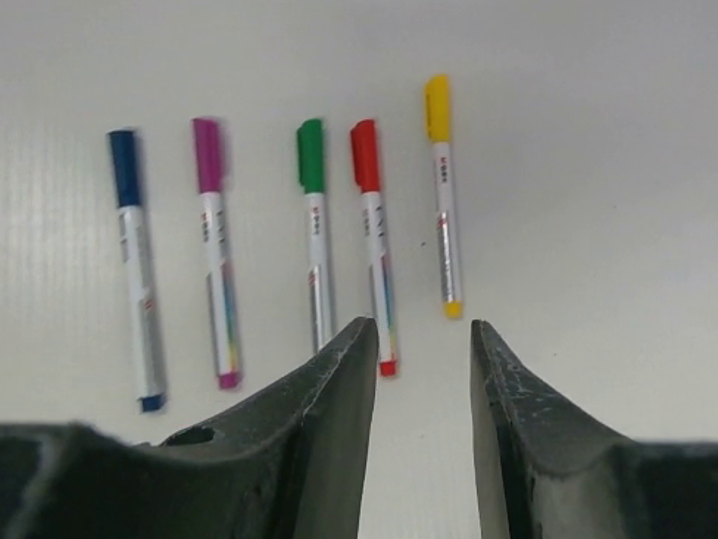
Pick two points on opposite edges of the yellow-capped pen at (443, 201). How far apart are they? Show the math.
Physical size: about 14.2 cm
Opposite edges: (436, 76), (450, 317)
Size in pixels = sqrt((450 - 436)^2 + (317 - 76)^2) = 241 px
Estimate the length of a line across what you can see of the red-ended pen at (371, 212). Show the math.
Physical size: about 14.0 cm
Opposite edges: (362, 121), (388, 376)
Size in pixels = sqrt((388 - 362)^2 + (376 - 121)^2) = 256 px
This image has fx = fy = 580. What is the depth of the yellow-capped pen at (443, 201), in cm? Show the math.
Depth = focal length * physical size / size in pixels = 580 * 14.2 / 241 = 34.2 cm
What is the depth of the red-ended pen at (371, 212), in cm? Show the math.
Depth = focal length * physical size / size in pixels = 580 * 14.0 / 256 = 31.7 cm
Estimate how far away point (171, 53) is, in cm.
30.8
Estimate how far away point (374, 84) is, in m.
0.335
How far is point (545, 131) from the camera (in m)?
0.358
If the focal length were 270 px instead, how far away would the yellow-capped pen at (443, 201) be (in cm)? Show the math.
Depth = focal length * physical size / size in pixels = 270 * 14.2 / 241 = 15.9 cm
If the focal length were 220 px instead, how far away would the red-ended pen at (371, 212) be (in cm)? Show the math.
Depth = focal length * physical size / size in pixels = 220 * 14.0 / 256 = 12.0 cm
